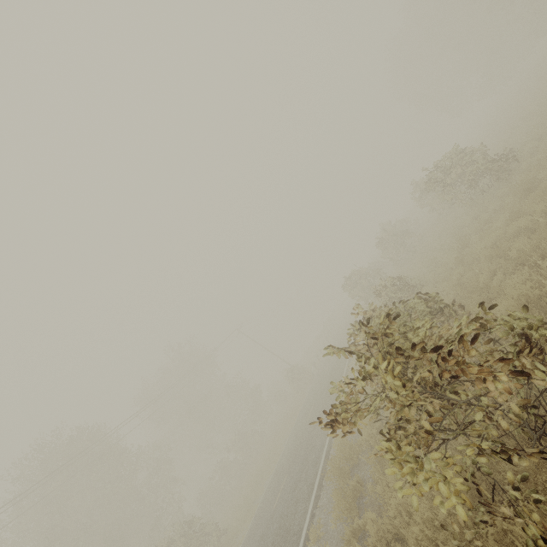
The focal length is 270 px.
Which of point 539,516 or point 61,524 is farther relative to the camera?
point 61,524

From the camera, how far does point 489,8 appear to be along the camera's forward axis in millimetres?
23703

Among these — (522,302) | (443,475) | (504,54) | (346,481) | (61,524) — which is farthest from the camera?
(504,54)

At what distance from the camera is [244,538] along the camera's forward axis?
13594 mm

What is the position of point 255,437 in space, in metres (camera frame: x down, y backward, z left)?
(17.05, -28.48, 1.82)

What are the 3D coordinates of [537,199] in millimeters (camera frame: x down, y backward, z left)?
(-2245, -8305, -8006)

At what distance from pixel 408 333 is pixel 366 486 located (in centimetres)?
562

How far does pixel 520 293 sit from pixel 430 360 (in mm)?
3829

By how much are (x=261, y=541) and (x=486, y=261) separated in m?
13.3

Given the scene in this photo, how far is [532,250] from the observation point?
7.05m

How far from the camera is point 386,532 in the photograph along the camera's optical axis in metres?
5.20

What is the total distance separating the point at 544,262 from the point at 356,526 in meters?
7.31

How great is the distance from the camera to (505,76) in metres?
30.8

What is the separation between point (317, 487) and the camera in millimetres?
9703

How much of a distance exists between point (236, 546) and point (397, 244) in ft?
76.0

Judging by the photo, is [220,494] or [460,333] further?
[220,494]

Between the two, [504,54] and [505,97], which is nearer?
[504,54]

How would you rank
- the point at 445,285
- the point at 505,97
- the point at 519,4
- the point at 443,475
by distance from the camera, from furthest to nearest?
1. the point at 505,97
2. the point at 519,4
3. the point at 445,285
4. the point at 443,475

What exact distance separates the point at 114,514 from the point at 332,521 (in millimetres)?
24510

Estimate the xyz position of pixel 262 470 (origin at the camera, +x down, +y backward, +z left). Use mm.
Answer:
(14451, -20062, 784)

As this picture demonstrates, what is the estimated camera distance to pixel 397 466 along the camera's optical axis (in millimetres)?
3350

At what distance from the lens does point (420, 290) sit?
44.6 feet
